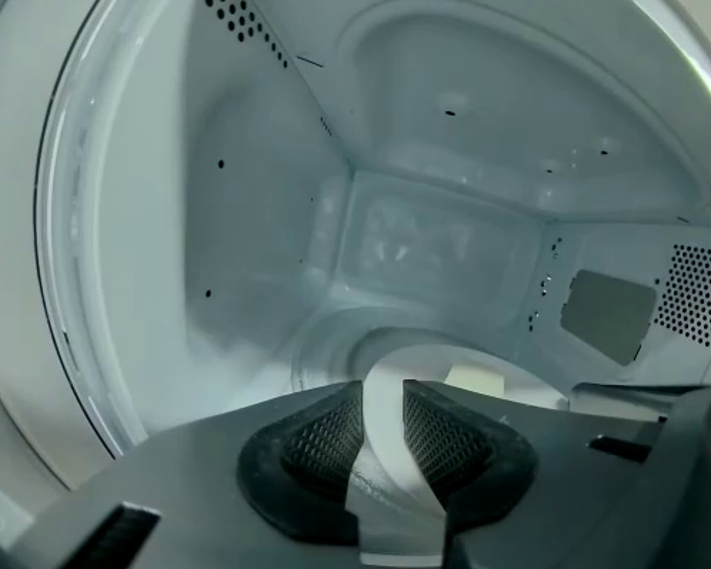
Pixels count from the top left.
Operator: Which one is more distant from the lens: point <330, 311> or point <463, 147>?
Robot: point <330, 311>
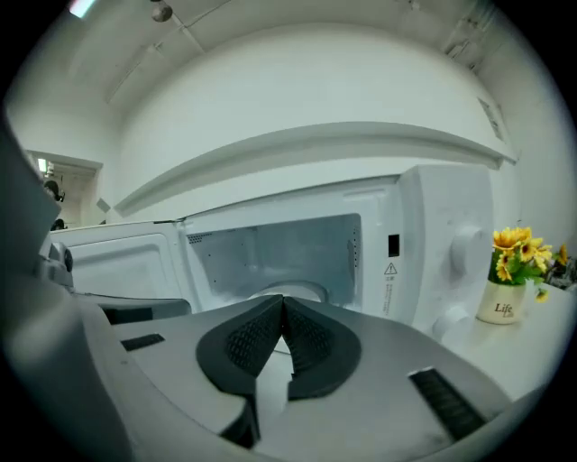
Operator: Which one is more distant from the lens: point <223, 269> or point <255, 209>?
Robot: point <223, 269>
